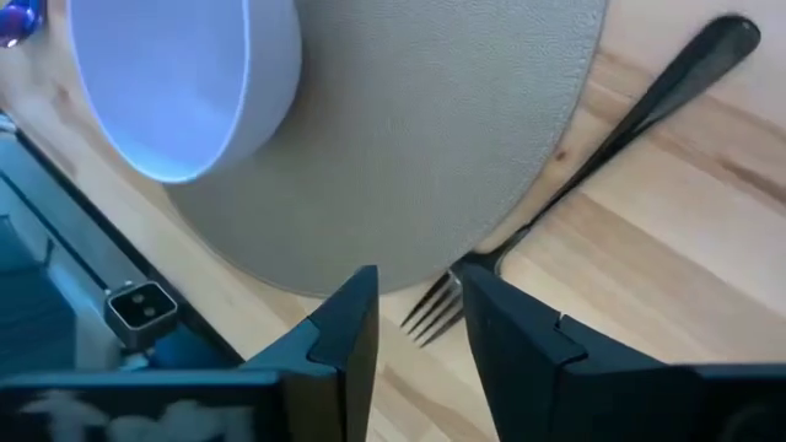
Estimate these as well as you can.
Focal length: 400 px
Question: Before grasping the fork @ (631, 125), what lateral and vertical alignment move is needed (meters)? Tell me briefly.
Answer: That's 0.093 metres right and 0.032 metres up.

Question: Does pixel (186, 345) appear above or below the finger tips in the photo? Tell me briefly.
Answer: Pixel (186, 345) appears below the finger tips in the photo.

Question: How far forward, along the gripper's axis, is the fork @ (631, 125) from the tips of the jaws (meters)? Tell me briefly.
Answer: 0.078 metres from the fingertips.

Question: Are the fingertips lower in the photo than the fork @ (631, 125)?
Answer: Yes.

